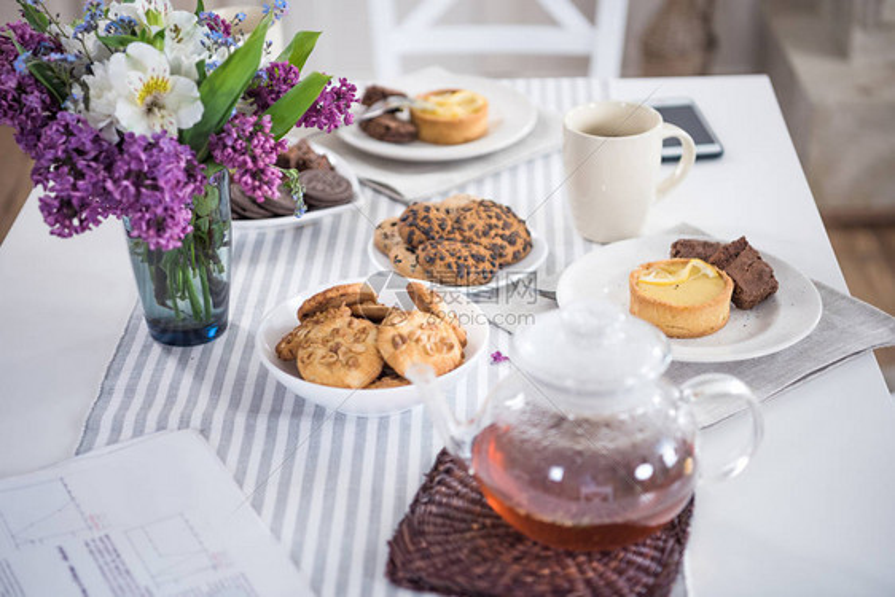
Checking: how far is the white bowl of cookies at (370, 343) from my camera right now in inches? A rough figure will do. 38 inches.
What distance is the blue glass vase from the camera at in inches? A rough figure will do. 40 inches.
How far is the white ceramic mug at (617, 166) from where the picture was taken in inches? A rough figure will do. 46 inches.
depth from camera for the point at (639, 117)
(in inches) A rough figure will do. 47 inches.
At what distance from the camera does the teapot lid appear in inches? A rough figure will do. 32 inches.
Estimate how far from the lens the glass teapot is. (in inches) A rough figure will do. 33 inches.
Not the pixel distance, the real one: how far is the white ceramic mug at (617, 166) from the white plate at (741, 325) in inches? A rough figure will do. 7 inches.
